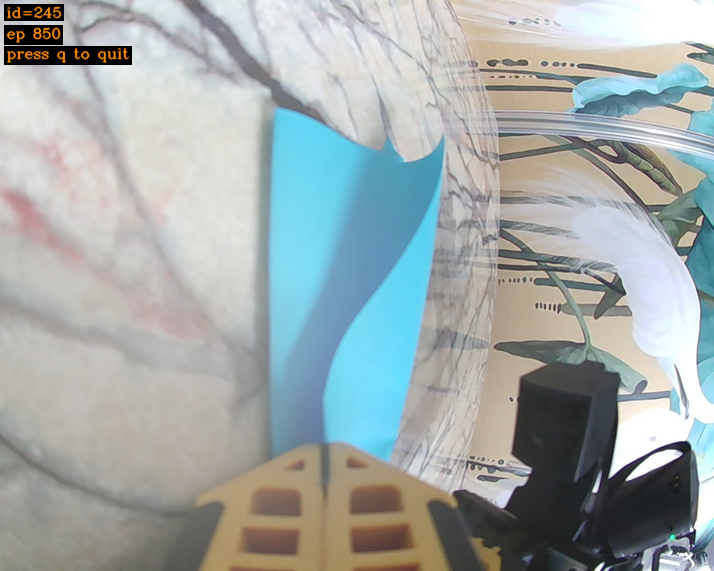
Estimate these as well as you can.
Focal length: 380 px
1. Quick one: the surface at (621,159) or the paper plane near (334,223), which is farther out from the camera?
Measured from the camera, the farther of the paper plane near (334,223) and the surface at (621,159) is the surface at (621,159).
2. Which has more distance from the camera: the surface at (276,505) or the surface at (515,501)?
When the surface at (515,501) and the surface at (276,505) are compared by camera distance, the farther is the surface at (515,501).
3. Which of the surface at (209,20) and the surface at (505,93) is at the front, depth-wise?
Between the surface at (209,20) and the surface at (505,93), the one that comes first in depth is the surface at (209,20).
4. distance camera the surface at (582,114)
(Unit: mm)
The distance from the camera to the surface at (582,114) is 513 millimetres.
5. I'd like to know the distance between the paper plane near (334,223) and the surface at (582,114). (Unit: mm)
The distance from the paper plane near (334,223) to the surface at (582,114) is 704 millimetres.
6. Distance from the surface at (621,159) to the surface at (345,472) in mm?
A straight line from the surface at (345,472) to the surface at (621,159) would be 765 millimetres long.
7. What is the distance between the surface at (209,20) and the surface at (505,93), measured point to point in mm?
The distance from the surface at (209,20) to the surface at (505,93) is 626 millimetres.
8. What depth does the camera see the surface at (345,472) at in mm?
The estimated depth of the surface at (345,472) from the camera is 72 millimetres.
